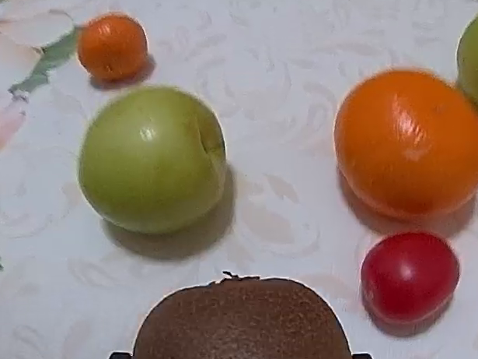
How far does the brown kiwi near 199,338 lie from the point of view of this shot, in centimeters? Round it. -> 9 centimeters
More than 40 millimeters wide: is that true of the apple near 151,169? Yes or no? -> yes
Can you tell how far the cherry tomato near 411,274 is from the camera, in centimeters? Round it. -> 14 centimeters
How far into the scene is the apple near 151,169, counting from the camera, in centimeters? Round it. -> 15 centimeters
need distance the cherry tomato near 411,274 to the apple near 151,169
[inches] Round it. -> 3 inches
